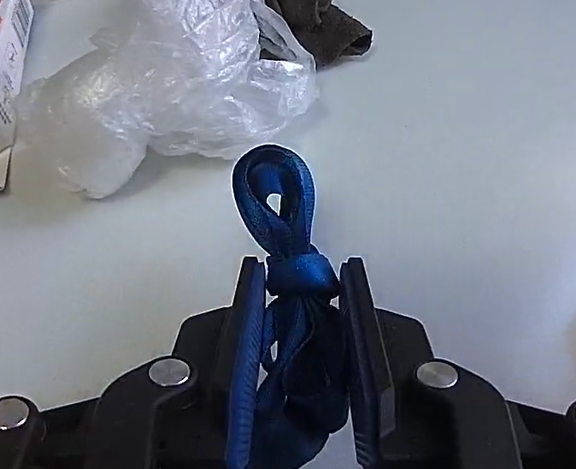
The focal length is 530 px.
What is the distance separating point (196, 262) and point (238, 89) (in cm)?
5.7

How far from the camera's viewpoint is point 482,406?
74 millimetres

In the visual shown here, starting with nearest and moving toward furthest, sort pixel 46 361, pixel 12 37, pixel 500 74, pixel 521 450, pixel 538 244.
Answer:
pixel 521 450
pixel 46 361
pixel 538 244
pixel 12 37
pixel 500 74

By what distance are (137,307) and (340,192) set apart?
0.080m

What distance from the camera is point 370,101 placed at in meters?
0.212

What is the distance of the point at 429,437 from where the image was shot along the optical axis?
0.074m

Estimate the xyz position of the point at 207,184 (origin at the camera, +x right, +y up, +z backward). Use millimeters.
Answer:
(-29, 17, -184)

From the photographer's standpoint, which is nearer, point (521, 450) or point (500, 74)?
point (521, 450)

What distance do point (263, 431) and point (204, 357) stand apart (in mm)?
27

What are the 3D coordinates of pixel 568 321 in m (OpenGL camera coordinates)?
(0.094, -0.033, -0.158)

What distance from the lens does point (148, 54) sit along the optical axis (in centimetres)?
14.3

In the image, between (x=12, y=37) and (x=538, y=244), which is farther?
(x=12, y=37)

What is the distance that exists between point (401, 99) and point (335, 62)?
35 mm

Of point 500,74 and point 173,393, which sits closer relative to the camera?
point 173,393

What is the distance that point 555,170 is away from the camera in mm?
194

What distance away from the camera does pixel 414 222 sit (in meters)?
0.179

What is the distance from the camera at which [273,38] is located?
0.171m

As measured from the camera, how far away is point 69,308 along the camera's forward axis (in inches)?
6.10

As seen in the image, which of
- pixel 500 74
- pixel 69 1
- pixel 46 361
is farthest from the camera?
pixel 69 1

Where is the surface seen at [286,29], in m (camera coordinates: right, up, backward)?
(-0.001, 0.074, -0.179)

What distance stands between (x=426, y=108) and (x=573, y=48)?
113 millimetres

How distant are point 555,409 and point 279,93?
137 mm

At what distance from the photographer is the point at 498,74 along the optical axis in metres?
0.226
